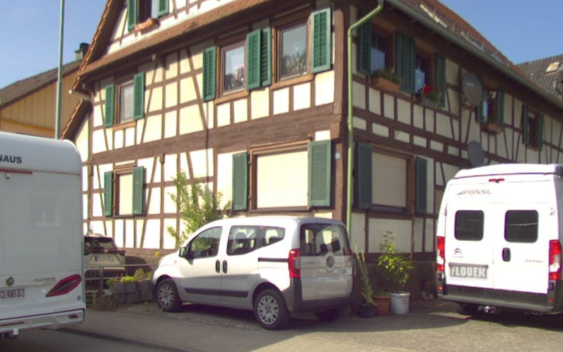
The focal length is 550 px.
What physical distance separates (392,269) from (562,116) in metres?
14.1

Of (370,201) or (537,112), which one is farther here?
(537,112)

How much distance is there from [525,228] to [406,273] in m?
2.23

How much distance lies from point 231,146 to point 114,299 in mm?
6238

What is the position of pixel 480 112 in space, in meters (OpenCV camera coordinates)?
(5.22, -1.60, 15.31)

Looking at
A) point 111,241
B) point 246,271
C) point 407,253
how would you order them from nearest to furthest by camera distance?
point 111,241 < point 246,271 < point 407,253

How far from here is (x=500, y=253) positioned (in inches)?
363

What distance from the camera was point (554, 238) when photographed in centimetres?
870

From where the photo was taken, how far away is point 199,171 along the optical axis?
41.9 ft

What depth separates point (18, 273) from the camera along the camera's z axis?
5.29 m

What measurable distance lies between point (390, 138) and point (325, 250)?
10.9 ft

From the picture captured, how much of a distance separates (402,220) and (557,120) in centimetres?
1165

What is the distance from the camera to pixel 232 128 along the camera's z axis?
1223cm

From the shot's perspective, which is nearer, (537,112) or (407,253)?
(407,253)

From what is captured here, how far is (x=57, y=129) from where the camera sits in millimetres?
6056

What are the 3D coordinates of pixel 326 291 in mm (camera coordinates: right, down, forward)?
(681, 1707, 8363)

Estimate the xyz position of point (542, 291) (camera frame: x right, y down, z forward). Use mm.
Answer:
(4003, 1750, 8779)

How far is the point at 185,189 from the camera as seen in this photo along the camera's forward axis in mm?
11904

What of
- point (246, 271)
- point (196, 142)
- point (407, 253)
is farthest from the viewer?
point (196, 142)

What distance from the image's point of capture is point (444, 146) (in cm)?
1364

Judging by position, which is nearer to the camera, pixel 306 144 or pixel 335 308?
pixel 335 308

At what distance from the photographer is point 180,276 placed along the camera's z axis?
9.54 m

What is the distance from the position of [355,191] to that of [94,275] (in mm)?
5602
